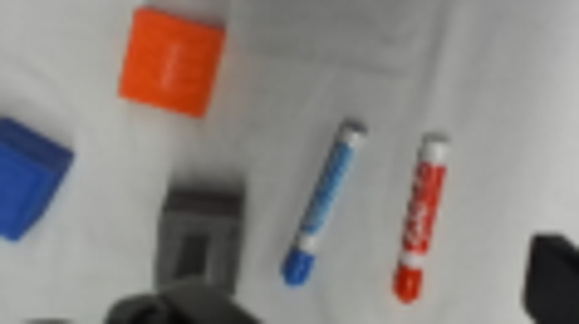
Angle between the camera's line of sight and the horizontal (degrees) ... 76
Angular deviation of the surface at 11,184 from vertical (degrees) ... 88
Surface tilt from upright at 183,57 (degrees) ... 89
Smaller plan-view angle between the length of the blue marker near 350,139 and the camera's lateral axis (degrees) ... 69
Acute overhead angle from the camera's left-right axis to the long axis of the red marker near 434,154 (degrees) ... 80
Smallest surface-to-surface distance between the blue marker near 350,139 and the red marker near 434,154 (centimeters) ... 4
